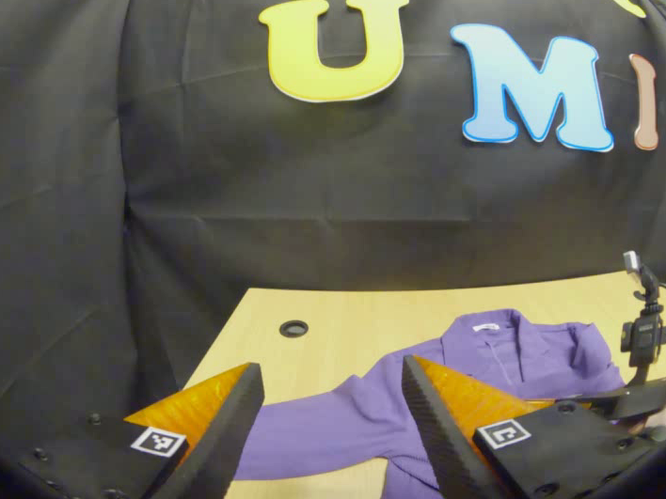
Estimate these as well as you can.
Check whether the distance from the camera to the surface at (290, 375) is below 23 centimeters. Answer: no
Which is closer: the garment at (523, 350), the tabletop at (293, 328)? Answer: the garment
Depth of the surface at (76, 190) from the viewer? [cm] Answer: 59.6 centimeters
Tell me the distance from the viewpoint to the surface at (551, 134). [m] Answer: 0.499 meters
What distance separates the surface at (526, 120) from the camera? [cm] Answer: 50.8 centimeters
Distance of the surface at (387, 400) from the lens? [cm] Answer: 39.5 centimeters
